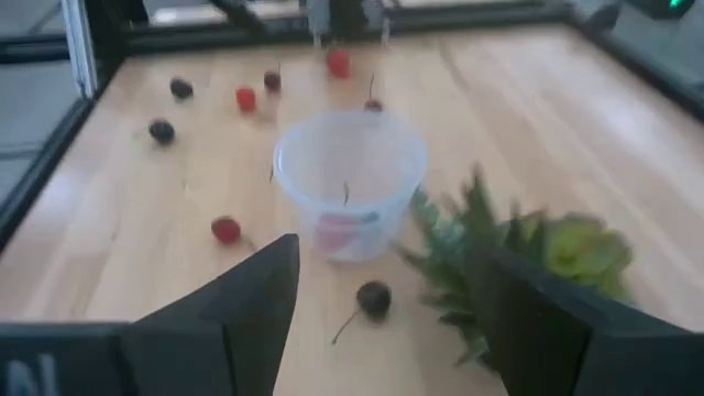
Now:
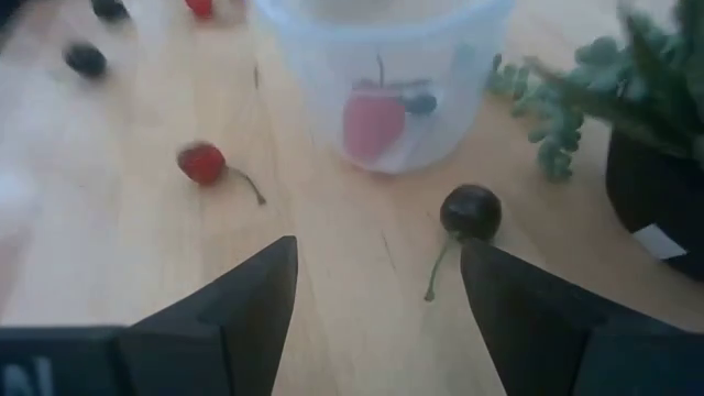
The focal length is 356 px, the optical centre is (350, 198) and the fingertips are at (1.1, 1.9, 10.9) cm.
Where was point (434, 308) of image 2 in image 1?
[334, 349]
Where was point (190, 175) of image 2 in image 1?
[217, 236]
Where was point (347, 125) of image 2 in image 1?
[319, 228]
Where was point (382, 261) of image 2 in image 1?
[317, 315]
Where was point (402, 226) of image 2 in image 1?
[335, 296]
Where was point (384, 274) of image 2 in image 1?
[315, 323]
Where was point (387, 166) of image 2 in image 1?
[337, 258]
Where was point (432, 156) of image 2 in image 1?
[365, 257]
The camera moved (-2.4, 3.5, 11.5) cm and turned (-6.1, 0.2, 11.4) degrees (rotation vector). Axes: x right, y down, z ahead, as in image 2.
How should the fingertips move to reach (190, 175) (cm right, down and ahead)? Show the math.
Match in image 1: (217, 236)
Lens distortion: small
Corrected for the turn = (217, 236) rotated by (6.1, -0.2, -11.4) degrees = (223, 224)
Parallax in y = 224 - 175 = 49 px
Pixels from centre = 224 - 198 = 26 px
Depth = (focal length · move down - pixels from centre · move ahead) / parallax = (356 · 3.5 - 26 · 11.5) / 49 = (1246 - 299) / 49 = 947 / 49 = 19.3 cm
Right of the camera = (x - centre x) · depth / focal length = (190 - 350) · 19.3 / 356 = -8.7 cm
Down from the camera = (y - centre y) · depth / focal length = (175 - 198) · 19.3 / 356 = -1.2 cm
From the fingertips = (right, down, depth) - fingertips = (-8.7, -1.2, 19.3) - (1.1, 1.9, 10.9) = (-9.8, -3.1, 8.4) cm
Between the fingers? no
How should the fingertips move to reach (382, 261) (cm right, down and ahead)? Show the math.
Match in image 1: (317, 315)
Lens distortion: small
Corrected for the turn = (317, 315) rotated by (6.1, -0.2, -11.4) degrees = (336, 279)
Parallax in x = 336 - 382 = -46 px
Pixels from centre = 336 - 350 = -14 px
Depth = (focal length · move right - pixels from centre · move ahead) / parallax = (356 · (-2.4) - (-14) · 11.5) / (-46) = (-854.4 - (-161)) / (-46) = -693.4 / (-46) = 15.1 cm
Right of the camera = (x - centre x) · depth / focal length = (382 - 350) · 15.1 / 356 = 1.4 cm
Down from the camera = (y - centre y) · depth / focal length = (261 - 198) · 15.1 / 356 = 2.7 cm
From the fingertips = (right, down, depth) - fingertips = (1.4, 2.7, 15.1) - (1.1, 1.9, 10.9) = (0.3, 0.8, 4.2) cm
Between the fingers? no
